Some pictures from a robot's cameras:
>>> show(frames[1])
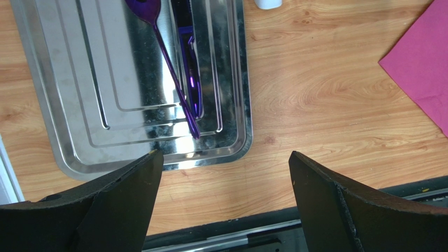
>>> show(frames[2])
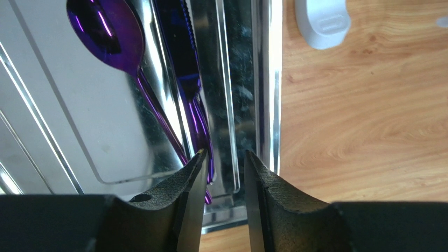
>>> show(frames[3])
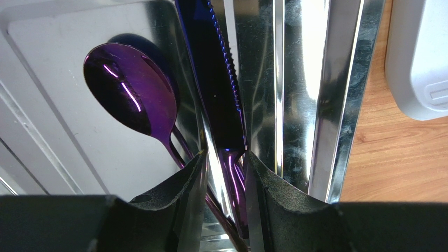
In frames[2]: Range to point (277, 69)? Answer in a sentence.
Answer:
The depth is 18.5 centimeters.
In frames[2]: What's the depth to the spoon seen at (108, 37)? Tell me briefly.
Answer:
14.3 centimeters or so.
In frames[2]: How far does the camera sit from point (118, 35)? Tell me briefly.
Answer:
Roughly 14.4 centimeters.
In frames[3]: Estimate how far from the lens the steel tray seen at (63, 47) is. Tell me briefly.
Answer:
11.3 centimeters or so.
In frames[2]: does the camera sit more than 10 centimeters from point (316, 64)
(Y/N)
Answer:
Y.
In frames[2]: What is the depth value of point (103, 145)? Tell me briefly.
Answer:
Roughly 19.7 centimeters from the viewpoint.
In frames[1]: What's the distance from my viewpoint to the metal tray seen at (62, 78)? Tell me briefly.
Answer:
About 27.9 centimeters from the camera.
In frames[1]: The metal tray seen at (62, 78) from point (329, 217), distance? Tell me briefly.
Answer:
About 32.4 centimeters apart.
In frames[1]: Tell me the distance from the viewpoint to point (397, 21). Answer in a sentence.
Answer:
The depth is 31.5 centimeters.
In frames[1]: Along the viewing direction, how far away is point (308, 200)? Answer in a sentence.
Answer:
It's roughly 11.5 centimeters from the lens.
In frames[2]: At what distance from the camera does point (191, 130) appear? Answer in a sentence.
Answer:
It's about 20.5 centimeters away.
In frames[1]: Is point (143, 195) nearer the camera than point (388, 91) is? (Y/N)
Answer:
Y.
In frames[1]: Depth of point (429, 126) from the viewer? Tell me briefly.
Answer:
Depth: 35.8 centimeters.
